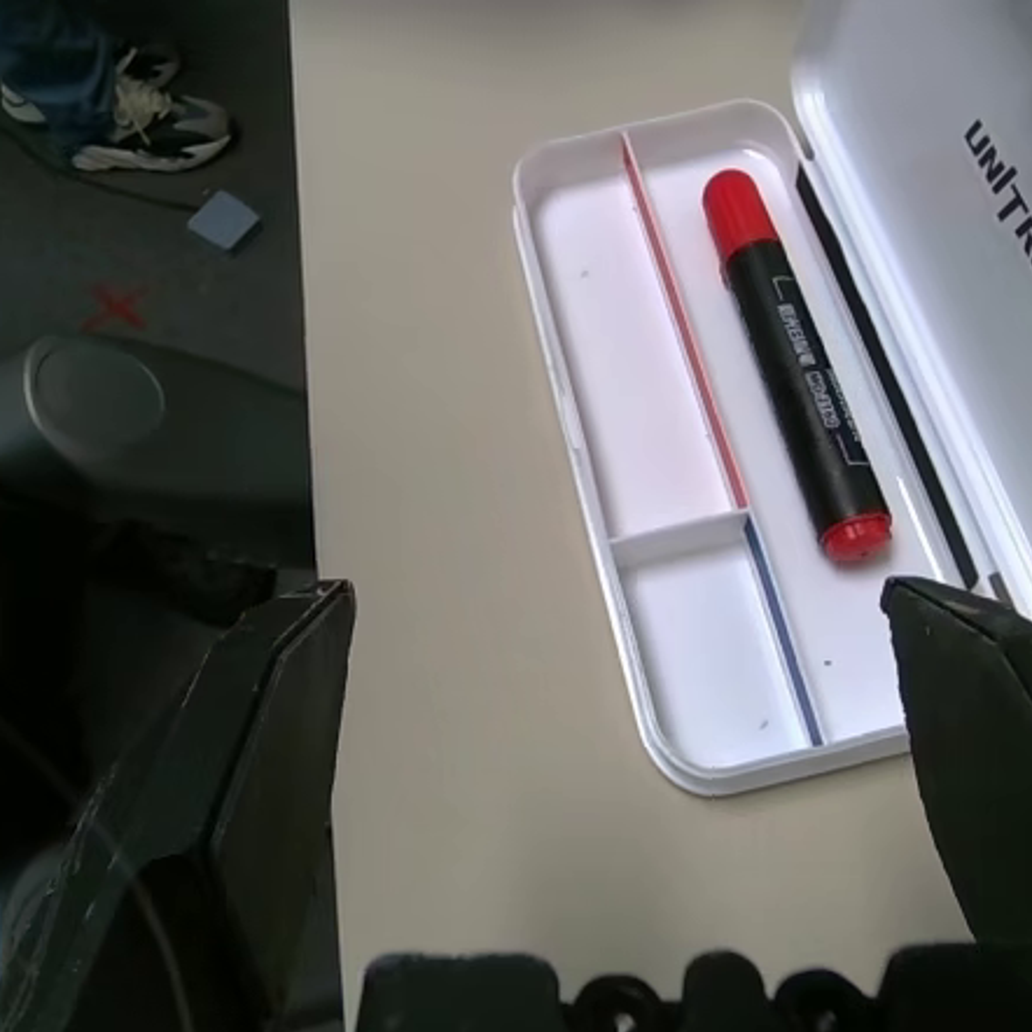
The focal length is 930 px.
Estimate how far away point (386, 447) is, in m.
0.26
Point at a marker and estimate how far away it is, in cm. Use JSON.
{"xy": [797, 365], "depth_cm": 24.1}
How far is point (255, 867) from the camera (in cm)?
8.4
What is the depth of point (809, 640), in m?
0.23
